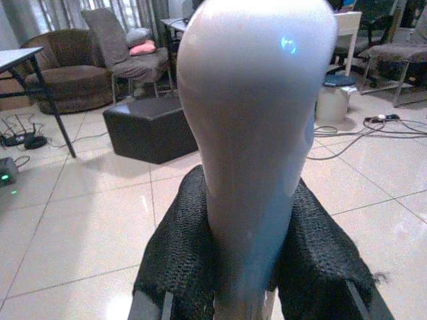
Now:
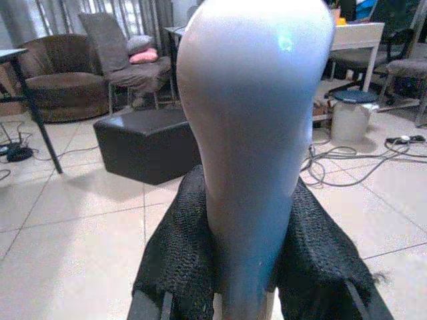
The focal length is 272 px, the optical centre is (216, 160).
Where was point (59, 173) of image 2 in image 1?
[73, 157]
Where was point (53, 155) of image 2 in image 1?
[68, 141]
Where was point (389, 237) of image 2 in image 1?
[357, 198]
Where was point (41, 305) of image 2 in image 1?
[74, 257]
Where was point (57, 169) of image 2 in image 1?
[71, 154]
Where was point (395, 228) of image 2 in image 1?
[364, 191]
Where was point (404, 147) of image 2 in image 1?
[380, 124]
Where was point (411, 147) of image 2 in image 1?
[387, 124]
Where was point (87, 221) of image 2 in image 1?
[103, 195]
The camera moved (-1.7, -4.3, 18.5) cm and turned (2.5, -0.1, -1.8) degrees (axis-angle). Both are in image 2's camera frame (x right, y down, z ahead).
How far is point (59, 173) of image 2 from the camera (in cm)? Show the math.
Same point in image 1: (73, 157)
Lens distortion: small
Corrected for the turn = (73, 157) rotated by (-2.5, 0.1, 1.8) degrees = (74, 164)
Parallax in x = 74 - 59 = 15 px
Pixels from centre = 74 - 216 = -142 px
Depth = (focal length * move right - pixels from centre * move ahead) / parallax = (272 * (-1.7) - (-142) * 18.5) / 15 = (-462.4 - (-2627)) / 15 = 2164.6 / 15 = 144.3 cm
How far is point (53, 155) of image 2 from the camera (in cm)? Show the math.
Same point in image 1: (68, 141)
Lens distortion: small
Corrected for the turn = (68, 141) rotated by (-2.5, 0.1, 1.8) degrees = (69, 148)
Parallax in x = 69 - 53 = 16 px
Pixels from centre = 69 - 216 = -147 px
Depth = (focal length * move right - pixels from centre * move ahead) / parallax = (272 * (-1.7) - (-147) * 18.5) / 16 = (-462.4 - (-2719.5)) / 16 = 2257.1 / 16 = 141.1 cm
